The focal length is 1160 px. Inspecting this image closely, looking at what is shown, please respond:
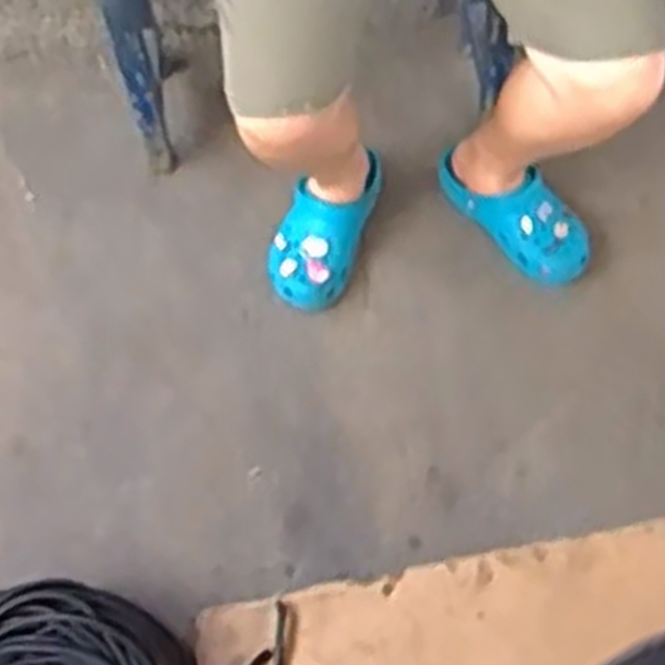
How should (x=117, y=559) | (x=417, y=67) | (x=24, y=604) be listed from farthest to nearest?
(x=417, y=67)
(x=117, y=559)
(x=24, y=604)

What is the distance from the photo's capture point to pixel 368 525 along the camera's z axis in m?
1.589

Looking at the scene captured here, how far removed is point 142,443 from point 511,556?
0.559 m

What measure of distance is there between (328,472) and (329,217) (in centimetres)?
42.8

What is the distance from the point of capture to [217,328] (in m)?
1.804

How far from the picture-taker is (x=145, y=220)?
1.930 metres

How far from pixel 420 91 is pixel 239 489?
2.597 ft

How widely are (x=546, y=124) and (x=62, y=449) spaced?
82.4cm

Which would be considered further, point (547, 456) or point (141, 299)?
point (141, 299)

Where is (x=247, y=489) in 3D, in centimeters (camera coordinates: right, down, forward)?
(-12.0, 22.2, 163.4)

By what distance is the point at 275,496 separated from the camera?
1.626m

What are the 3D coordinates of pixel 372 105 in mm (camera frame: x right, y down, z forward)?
(72, -394, 2053)

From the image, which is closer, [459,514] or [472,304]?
[459,514]

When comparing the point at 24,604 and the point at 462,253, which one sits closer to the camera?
the point at 24,604

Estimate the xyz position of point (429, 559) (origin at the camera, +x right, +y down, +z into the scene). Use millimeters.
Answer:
(133, 312, 1564)

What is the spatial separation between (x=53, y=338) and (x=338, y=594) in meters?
0.634

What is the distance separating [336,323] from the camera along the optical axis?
5.849 ft

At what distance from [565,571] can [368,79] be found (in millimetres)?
960

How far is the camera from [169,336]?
1805 millimetres

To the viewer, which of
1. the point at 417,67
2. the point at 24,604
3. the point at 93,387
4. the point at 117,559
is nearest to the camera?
the point at 24,604

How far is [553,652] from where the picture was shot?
147.1 cm

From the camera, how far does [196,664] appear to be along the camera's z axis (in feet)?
4.876

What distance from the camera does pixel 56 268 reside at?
6.258 feet
